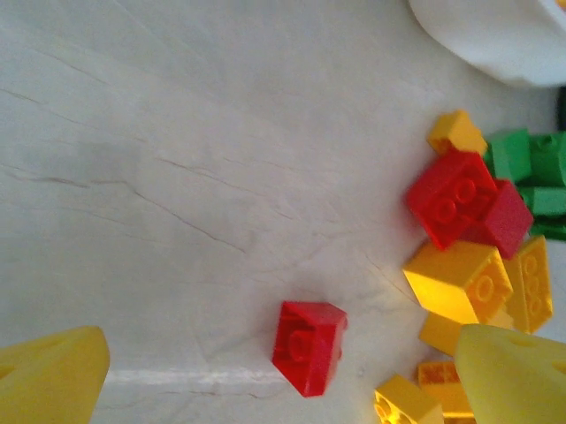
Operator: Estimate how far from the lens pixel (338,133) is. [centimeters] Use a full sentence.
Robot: From the viewpoint of this photo, pixel (338,133) is 17.6 centimetres away.
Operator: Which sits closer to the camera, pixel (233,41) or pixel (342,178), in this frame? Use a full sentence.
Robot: Comparing pixel (233,41) and pixel (342,178), the smaller distance from the camera belongs to pixel (233,41).
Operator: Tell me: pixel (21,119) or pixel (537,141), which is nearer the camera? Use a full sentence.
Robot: Out of pixel (21,119) and pixel (537,141), closest to the camera is pixel (21,119).
